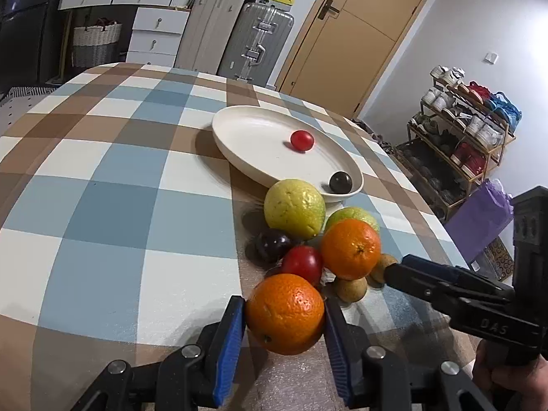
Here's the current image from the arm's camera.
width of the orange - 37 millimeters
